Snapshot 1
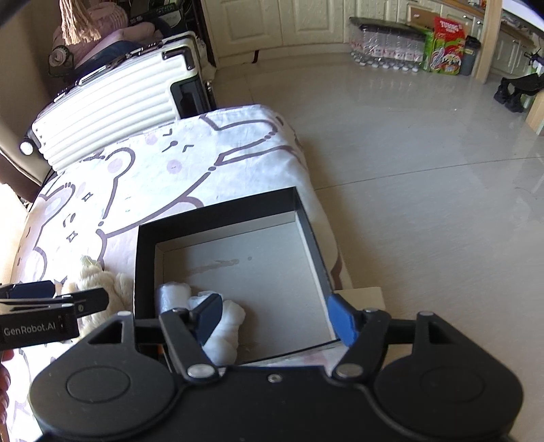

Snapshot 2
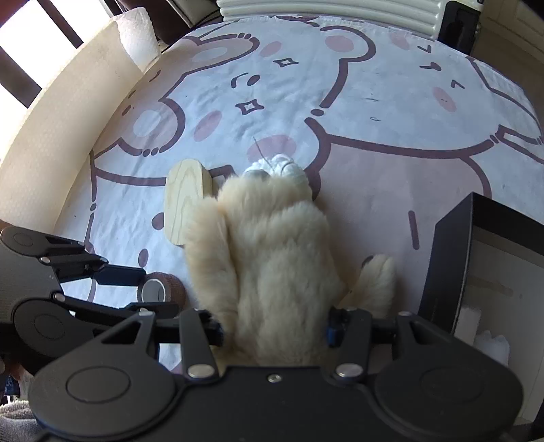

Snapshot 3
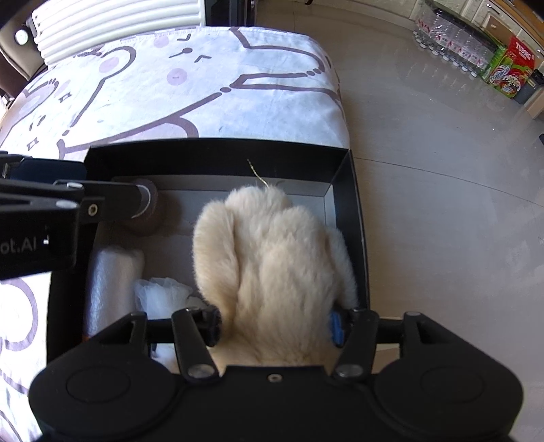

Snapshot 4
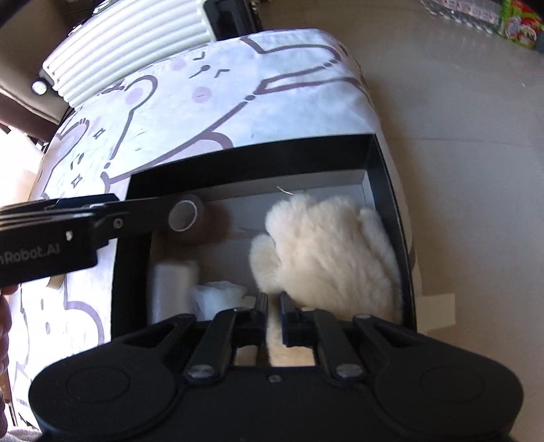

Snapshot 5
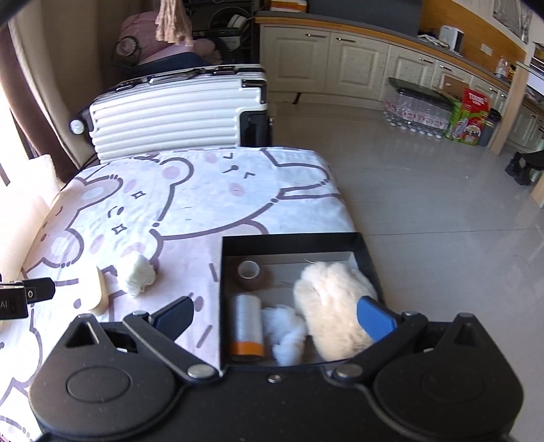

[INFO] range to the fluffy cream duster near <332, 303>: 28 cm
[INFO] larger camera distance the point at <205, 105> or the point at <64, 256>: the point at <205, 105>
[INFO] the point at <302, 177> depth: 54 cm
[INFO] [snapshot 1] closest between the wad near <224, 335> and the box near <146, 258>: the wad
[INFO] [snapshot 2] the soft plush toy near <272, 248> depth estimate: 11 cm
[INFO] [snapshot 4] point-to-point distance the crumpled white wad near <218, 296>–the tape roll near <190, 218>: 8 cm
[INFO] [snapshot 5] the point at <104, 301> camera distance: 31 cm
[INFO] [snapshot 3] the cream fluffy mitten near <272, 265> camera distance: 10 cm
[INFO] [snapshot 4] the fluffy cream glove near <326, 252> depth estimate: 13 cm
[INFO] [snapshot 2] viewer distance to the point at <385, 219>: 21 cm
